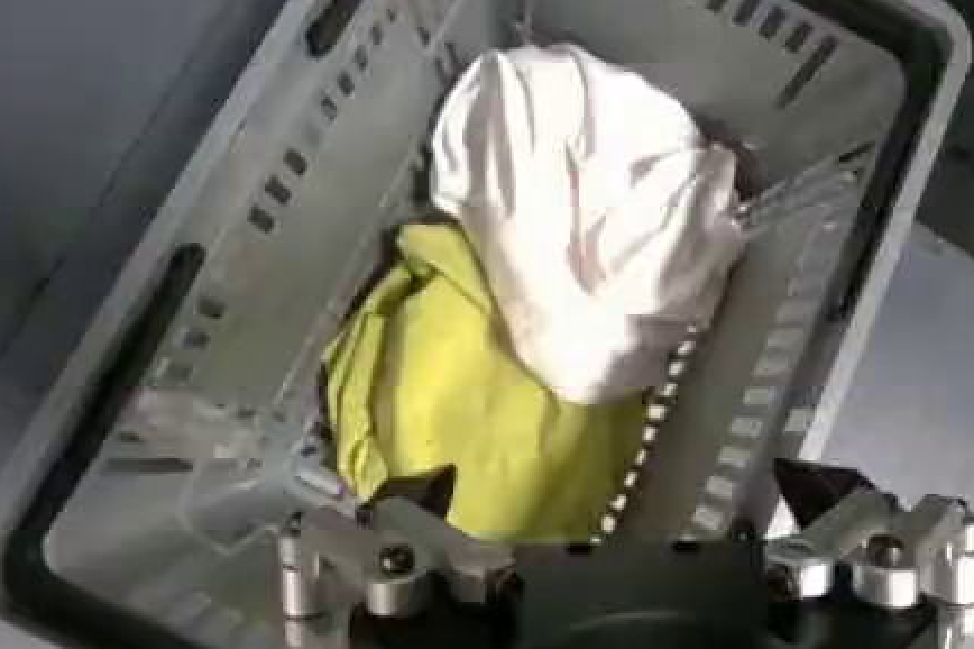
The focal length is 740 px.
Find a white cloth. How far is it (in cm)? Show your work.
Location: (580, 174)
Endpoints: (443, 112), (709, 319)
Apparent size = sqrt((709 - 443)^2 + (319 - 112)^2) = 337 px
True size: about 22.4 cm
Depth = focal length * true size / apparent size = 740 * 22.4 / 337 = 49.2 cm
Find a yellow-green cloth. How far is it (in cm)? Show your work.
Location: (436, 398)
Endpoints: (347, 325), (616, 488)
Apparent size = sqrt((616 - 347)^2 + (488 - 325)^2) = 315 px
True size: about 21.0 cm
Depth = focal length * true size / apparent size = 740 * 21.0 / 315 = 49.3 cm
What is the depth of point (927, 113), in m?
0.372
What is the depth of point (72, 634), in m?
0.290
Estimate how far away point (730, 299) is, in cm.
49.4
